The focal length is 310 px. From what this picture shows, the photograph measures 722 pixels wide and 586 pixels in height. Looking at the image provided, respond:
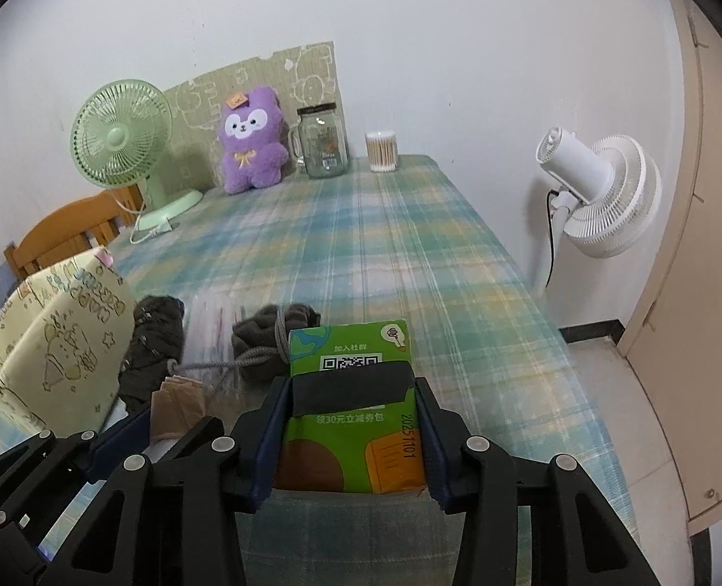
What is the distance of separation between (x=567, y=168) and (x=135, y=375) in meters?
0.68

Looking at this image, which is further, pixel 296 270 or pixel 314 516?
pixel 296 270

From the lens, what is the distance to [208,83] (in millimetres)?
502

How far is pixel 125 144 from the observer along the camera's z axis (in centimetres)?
38.2

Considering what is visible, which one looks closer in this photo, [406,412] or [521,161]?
[406,412]

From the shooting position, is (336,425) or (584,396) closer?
(336,425)

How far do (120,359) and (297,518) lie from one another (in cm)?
19.6

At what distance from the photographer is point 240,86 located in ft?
1.70

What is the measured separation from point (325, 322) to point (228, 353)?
0.250 feet

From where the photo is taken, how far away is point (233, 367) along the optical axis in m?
0.17

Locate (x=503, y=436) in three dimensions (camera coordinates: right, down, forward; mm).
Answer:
(79, 77, 142)

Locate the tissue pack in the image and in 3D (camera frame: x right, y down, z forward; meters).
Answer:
(352,414), at (-0.003, 0.041, 0.099)

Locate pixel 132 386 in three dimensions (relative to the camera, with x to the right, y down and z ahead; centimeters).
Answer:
(-13.5, 5.4, 13.8)

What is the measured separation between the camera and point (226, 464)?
0.07 m

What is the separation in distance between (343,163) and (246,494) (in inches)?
22.14

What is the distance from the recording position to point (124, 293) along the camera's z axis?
209 mm

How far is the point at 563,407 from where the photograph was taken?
0.15 m

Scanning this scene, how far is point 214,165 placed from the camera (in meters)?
0.63
